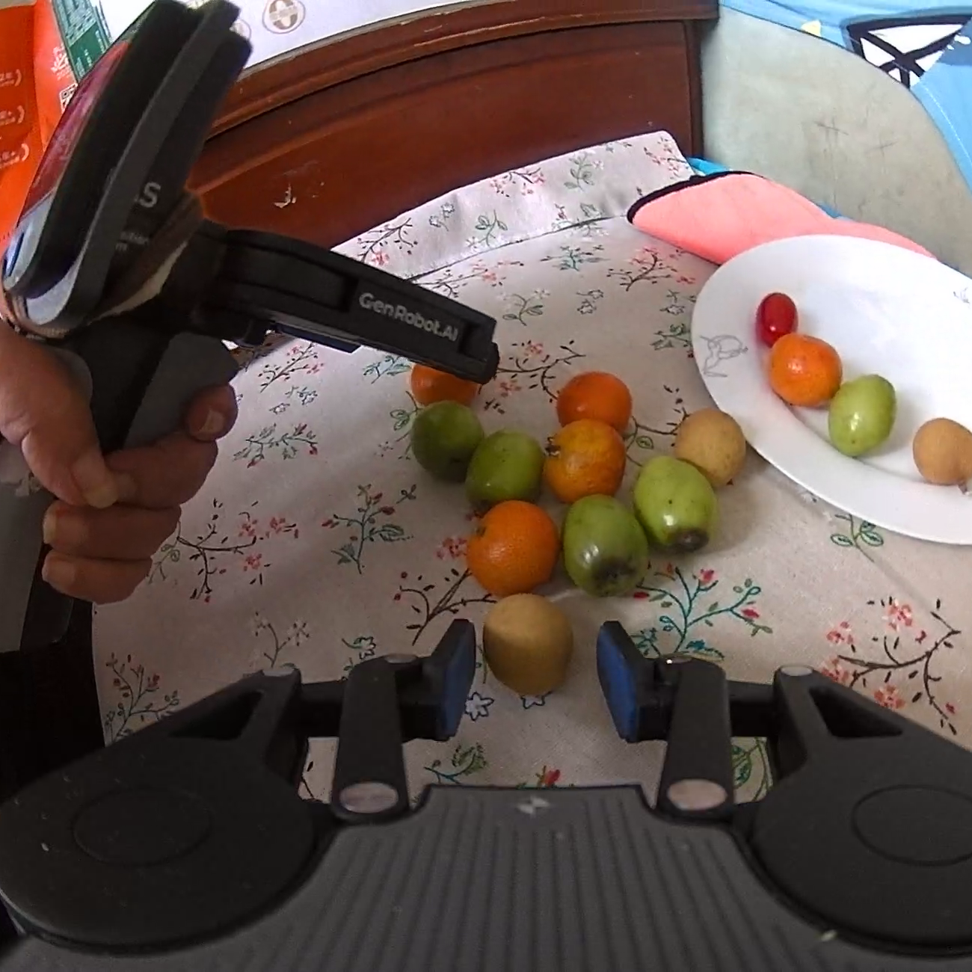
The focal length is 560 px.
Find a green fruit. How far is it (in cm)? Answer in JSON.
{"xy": [603, 534], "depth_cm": 16.8}
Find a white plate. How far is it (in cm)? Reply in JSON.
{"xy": [898, 315], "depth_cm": 23.4}
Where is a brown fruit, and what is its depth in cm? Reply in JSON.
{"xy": [948, 454], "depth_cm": 16.3}
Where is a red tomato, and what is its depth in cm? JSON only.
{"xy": [777, 312], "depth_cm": 22.5}
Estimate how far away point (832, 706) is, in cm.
7.4
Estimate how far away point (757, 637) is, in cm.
16.1
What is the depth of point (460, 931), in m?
0.04
